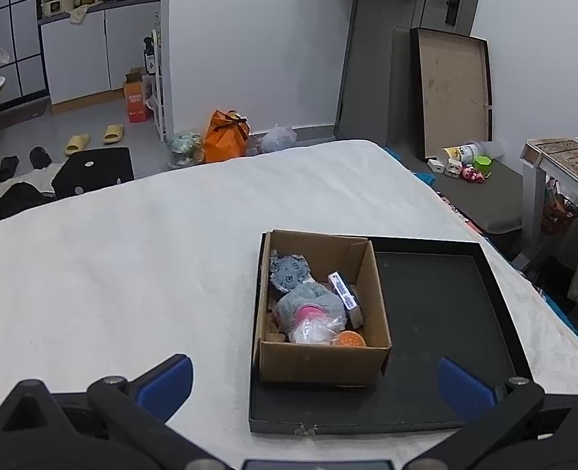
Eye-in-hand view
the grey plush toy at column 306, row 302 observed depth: 45.9 cm
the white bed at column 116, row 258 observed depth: 61.0 cm
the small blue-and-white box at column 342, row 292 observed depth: 49.4 cm
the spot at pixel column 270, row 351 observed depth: 38.8 cm
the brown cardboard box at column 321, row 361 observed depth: 39.7 cm
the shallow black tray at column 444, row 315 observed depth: 54.2 cm
